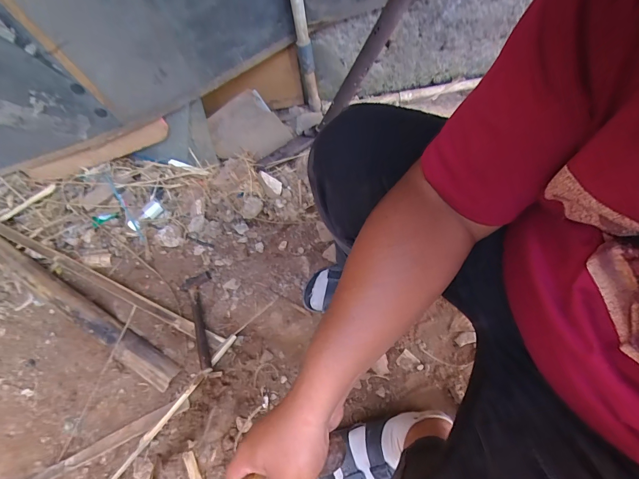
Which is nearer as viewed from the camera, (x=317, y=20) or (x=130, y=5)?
(x=130, y=5)

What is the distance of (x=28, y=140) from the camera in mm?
851

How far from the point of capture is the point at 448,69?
89.3 cm

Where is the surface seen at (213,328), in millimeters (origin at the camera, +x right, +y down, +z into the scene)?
(-250, 209, 768)

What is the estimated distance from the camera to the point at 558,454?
0.908 ft

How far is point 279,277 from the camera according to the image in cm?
79.5

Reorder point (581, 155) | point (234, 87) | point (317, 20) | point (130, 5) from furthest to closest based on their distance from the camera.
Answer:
point (234, 87) → point (317, 20) → point (130, 5) → point (581, 155)

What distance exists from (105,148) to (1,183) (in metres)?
0.34

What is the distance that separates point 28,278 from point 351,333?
87.6 centimetres

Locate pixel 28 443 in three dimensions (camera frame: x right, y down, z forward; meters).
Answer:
(-0.617, 0.432, 0.694)

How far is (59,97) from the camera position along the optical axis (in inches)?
29.46

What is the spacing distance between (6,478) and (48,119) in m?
0.78

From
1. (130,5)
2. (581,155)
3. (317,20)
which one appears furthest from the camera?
(317,20)

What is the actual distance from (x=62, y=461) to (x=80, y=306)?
0.31 metres

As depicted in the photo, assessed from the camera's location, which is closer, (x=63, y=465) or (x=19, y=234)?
(x=63, y=465)

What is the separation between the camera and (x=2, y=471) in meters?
0.68

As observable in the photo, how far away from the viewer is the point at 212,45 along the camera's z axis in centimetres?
74.9

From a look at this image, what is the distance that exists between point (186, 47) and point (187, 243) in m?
0.45

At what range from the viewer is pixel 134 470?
650 mm

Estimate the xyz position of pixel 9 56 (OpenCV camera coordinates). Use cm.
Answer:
(-63.6, -37.6, 67.1)

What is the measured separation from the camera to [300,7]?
2.321ft

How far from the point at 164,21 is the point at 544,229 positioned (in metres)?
0.77

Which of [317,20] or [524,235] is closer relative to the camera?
[524,235]
